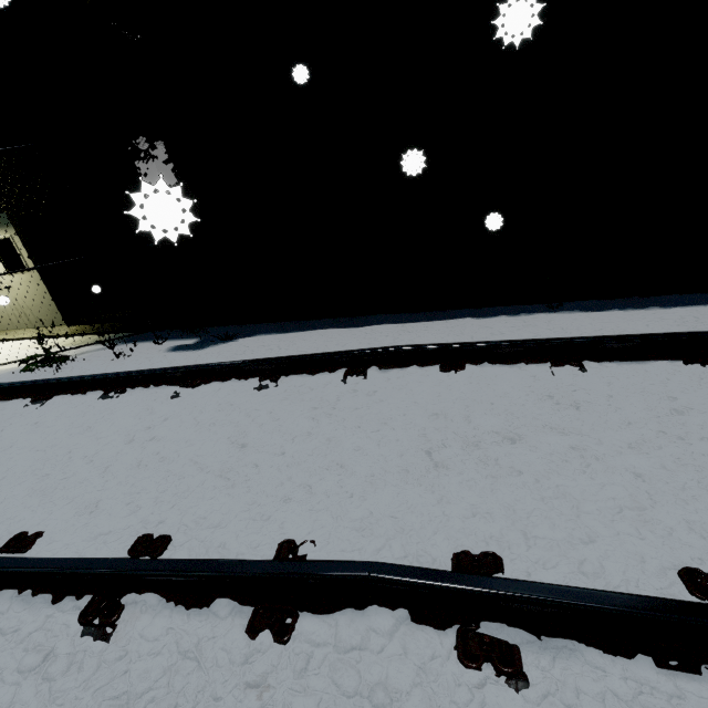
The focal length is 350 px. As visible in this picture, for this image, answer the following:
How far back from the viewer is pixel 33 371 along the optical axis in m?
4.66

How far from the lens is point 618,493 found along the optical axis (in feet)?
5.69

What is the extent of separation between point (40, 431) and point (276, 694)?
10.9 ft

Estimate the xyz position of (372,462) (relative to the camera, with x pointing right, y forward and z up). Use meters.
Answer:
(0.11, 2.19, -0.67)

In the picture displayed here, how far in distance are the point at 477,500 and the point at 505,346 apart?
5.06ft

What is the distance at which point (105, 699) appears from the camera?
4.30ft

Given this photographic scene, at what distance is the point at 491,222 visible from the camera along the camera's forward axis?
2051 mm

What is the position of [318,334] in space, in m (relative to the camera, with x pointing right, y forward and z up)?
(-0.46, 4.54, 0.25)

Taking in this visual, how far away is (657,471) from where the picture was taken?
183 cm

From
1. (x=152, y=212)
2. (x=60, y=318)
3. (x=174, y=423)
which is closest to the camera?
(x=152, y=212)

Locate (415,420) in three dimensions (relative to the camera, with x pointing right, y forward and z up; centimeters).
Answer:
(44, 252, -48)

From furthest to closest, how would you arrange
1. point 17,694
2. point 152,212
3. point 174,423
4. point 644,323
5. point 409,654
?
1. point 644,323
2. point 174,423
3. point 17,694
4. point 409,654
5. point 152,212

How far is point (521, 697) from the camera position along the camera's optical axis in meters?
1.14

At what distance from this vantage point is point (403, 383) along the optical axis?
2971 millimetres

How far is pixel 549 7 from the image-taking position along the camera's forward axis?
374cm

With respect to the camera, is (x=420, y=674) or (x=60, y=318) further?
(x=60, y=318)

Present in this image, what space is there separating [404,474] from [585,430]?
1173mm

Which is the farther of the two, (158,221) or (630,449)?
(630,449)

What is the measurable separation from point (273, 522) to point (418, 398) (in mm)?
1387

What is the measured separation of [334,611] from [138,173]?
644 cm

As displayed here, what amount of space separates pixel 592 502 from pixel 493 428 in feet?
2.28

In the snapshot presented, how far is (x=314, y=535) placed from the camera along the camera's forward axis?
1765mm

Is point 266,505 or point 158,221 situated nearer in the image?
point 158,221
